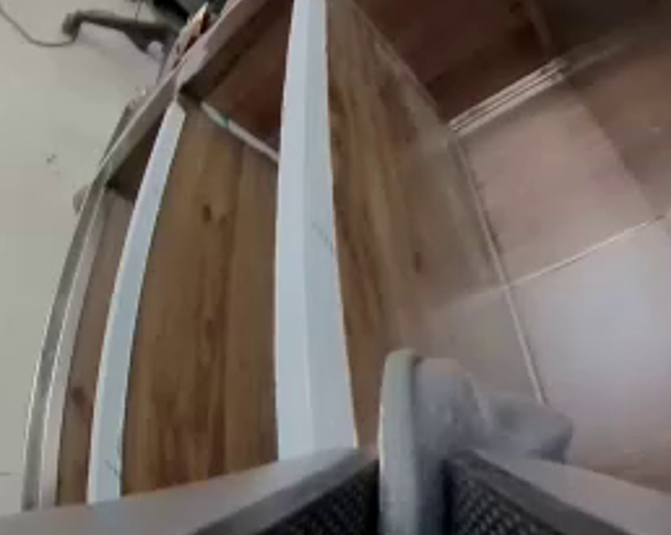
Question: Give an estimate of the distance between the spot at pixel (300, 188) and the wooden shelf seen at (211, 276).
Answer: 362 mm

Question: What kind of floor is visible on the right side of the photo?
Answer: A shiny tiled floor

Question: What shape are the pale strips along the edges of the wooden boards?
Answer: They are long, narrow bands that look slightly curved in this view.

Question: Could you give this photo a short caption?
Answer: Gripper holding a grey item beside wooden shelving

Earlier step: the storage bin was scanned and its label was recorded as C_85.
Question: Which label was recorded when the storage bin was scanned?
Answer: The recorded label was C_85.

